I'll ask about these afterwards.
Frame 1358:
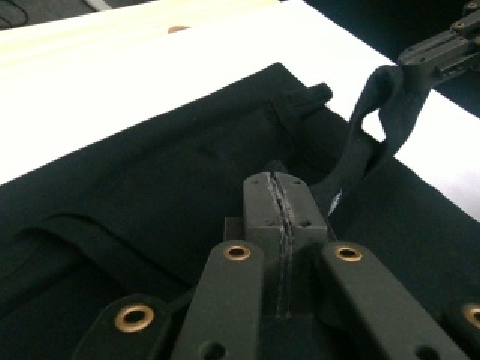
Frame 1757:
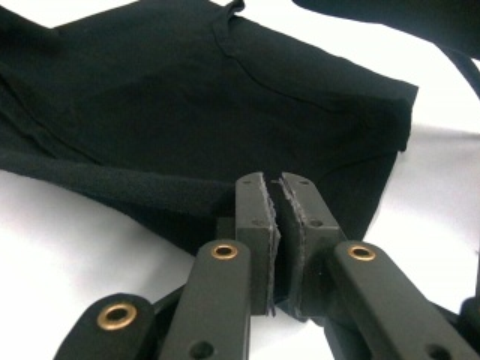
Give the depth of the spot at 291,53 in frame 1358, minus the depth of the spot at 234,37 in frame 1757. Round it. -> 3 in
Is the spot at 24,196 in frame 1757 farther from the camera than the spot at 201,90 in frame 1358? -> no
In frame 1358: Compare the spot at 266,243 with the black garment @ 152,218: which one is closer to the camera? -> the spot at 266,243
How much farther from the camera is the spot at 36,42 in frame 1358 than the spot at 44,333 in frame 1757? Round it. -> 8 in
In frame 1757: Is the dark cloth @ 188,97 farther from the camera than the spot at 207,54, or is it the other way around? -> the spot at 207,54
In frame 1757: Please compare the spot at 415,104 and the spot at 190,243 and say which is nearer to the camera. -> the spot at 190,243
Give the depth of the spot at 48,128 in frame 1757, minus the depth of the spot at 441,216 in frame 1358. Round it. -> -4 in
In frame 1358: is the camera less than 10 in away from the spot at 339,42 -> no
